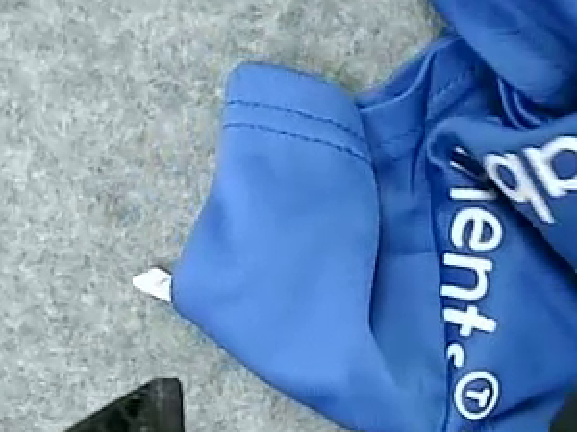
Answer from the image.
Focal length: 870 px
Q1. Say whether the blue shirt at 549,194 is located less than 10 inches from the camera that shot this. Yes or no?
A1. yes

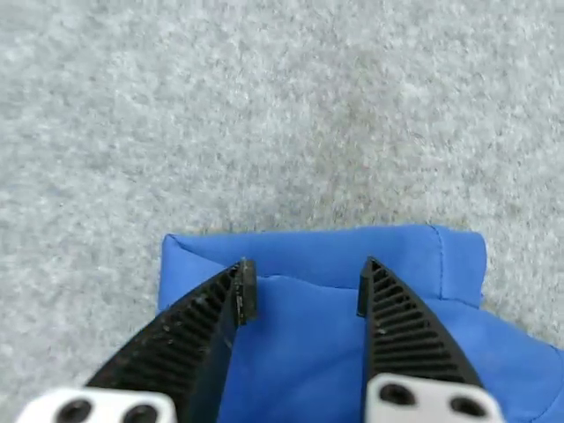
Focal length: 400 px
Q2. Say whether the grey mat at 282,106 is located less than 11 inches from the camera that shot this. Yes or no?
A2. yes

